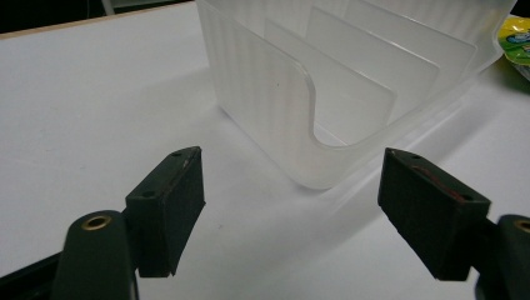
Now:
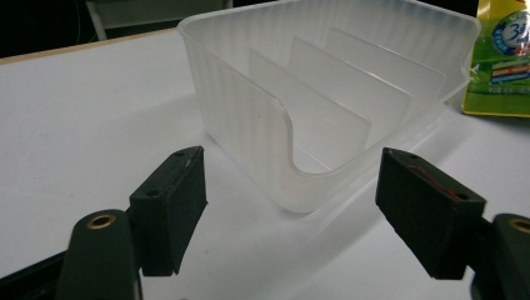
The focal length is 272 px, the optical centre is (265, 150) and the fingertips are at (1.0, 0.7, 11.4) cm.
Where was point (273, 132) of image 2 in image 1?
[293, 101]
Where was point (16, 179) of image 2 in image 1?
[30, 151]
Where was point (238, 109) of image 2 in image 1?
[254, 78]
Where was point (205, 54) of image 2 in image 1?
[220, 17]
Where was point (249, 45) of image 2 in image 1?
[265, 14]
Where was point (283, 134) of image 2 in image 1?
[304, 102]
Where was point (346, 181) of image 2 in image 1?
[367, 157]
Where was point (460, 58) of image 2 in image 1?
[492, 29]
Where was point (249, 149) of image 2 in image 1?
[265, 122]
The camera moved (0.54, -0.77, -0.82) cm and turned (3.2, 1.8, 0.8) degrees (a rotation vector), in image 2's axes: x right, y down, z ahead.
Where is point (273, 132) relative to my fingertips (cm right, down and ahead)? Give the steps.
Same point in image 1: (293, 101)
Lens distortion: small
With the camera's turn undone = (293, 101) rotated by (-3.2, -1.8, -0.8) degrees = (284, 116)
Disparity in y = 116 - 132 = -16 px
Pixels from centre = 116 - 150 = -34 px
Depth = (focal length * move down - pixels from centre * move ahead) / disparity = (272 * (-0.77) - (-34) * (-0.82)) / (-16) = (-209.44 - 27.88) / (-16) = -237.32 / (-16) = 14.8 cm
Right of the camera = (x - centre x) * depth / focal length = (273 - 265) * 14.8 / 272 = 0.4 cm
Down from the camera = (y - centre y) * depth / focal length = (132 - 150) * 14.8 / 272 = -1.0 cm
From the fingertips = (right, down, depth) - fingertips = (0.4, -1.0, 14.8) - (1.0, 0.7, 11.4) = (-0.6, -1.7, 3.4) cm
If I closed now, would that point be between the fingertips? no
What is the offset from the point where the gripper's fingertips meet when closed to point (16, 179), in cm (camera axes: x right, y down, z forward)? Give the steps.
Same point in image 1: (30, 151)
Lens distortion: small
With the camera's turn undone = (30, 151) rotated by (-3.2, -1.8, -0.8) degrees = (14, 170)
Disparity in y = 170 - 179 = -9 px, too small to triangulate
Estimated depth ~ 19.4 cm
Right of the camera = (x - centre x) * depth / focal length = (16 - 265) * 19.4 / 272 = -17.8 cm
Down from the camera = (y - centre y) * depth / focal length = (179 - 150) * 19.4 / 272 = 2.1 cm
From the fingertips = (right, down, depth) - fingertips = (-17.8, 2.1, 19.4) - (1.0, 0.7, 11.4) = (-18.8, 1.4, 8.0) cm
If I closed now, would that point be between the fingertips? no
